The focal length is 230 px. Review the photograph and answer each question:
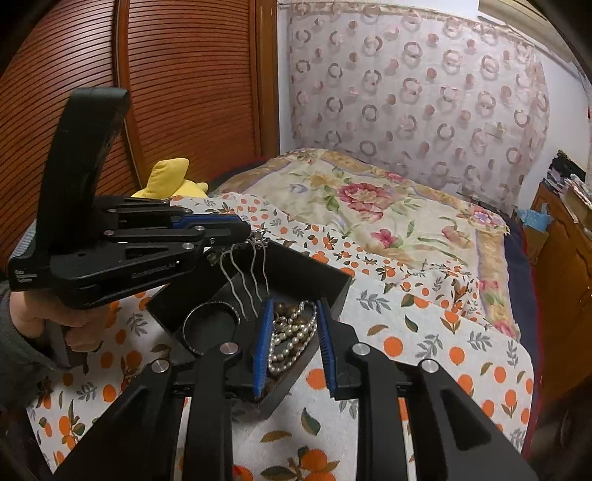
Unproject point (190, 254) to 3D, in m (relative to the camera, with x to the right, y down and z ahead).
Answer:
(-0.058, 0.003, 0.118)

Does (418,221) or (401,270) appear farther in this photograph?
(418,221)

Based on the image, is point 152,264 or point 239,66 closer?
point 152,264

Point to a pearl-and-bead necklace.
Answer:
(292, 333)

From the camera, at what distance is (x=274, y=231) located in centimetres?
65.8

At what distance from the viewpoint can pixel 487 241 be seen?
734 millimetres

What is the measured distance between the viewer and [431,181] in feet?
5.363

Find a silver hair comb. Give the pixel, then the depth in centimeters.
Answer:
[255, 284], 24.7 centimeters

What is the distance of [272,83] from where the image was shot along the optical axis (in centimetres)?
162.4

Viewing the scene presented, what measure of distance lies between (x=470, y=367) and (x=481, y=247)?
0.819 metres

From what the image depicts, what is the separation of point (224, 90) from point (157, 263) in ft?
3.657

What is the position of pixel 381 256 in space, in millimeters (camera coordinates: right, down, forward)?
(270, 22, 676)

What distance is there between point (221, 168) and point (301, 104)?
1.319 meters

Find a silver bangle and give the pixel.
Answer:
[209,326]

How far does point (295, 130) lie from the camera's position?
2.059 metres

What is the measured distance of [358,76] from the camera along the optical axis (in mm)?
1430

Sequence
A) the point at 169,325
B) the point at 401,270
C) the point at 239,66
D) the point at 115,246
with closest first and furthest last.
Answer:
the point at 115,246 → the point at 169,325 → the point at 401,270 → the point at 239,66

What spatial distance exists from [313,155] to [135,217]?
123.5cm

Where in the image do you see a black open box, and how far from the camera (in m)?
[296,266], 0.214 m

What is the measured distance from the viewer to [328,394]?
162 millimetres

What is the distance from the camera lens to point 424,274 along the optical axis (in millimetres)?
503

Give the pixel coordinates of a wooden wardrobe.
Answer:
(167,93)
